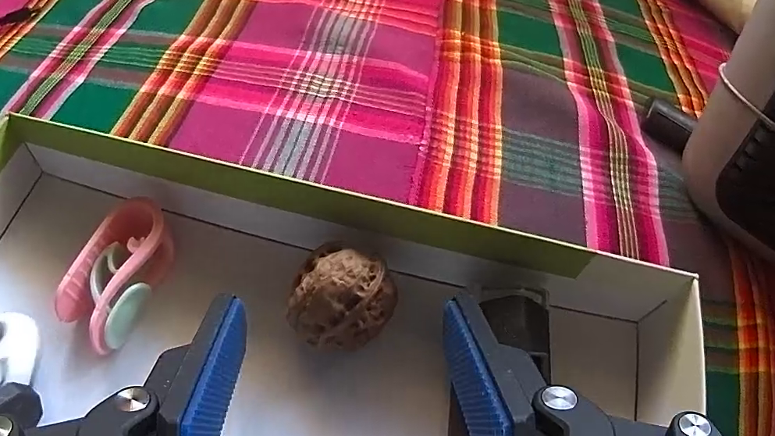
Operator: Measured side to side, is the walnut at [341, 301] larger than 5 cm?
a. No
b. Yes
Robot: a
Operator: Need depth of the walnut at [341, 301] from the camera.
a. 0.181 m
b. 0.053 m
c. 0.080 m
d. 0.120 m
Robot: d
